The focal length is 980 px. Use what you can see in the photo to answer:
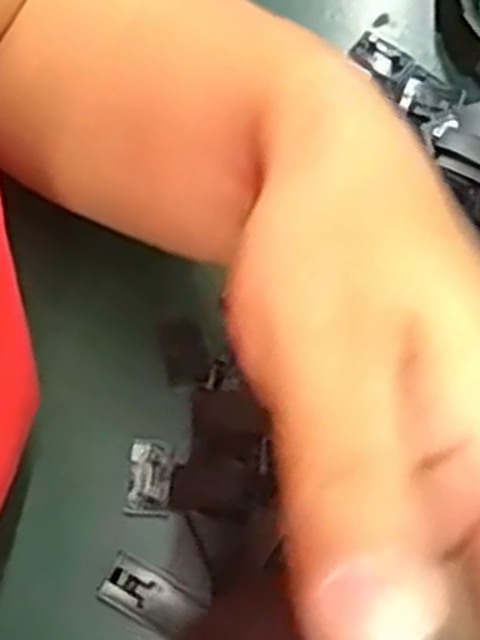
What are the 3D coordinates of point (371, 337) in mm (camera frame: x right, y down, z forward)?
(23, 3, 174)

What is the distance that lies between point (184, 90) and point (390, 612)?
0.156 metres

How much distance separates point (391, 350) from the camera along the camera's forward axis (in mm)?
173

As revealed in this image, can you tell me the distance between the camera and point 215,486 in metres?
0.343

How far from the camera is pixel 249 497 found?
0.341 m

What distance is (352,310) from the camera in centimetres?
17.7

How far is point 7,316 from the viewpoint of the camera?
25.8 centimetres

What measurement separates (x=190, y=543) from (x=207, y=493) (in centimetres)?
1.8

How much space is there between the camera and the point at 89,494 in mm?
355

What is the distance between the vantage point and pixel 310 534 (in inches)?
6.33

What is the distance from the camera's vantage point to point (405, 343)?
0.173 meters

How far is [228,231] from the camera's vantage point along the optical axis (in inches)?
10.31

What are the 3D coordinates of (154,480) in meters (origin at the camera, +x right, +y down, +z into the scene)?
(-0.030, 0.056, 0.347)

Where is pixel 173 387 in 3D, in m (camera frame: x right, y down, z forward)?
(-0.024, 0.025, 0.364)

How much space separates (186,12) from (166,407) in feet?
0.488

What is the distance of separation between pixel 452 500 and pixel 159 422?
0.671 feet
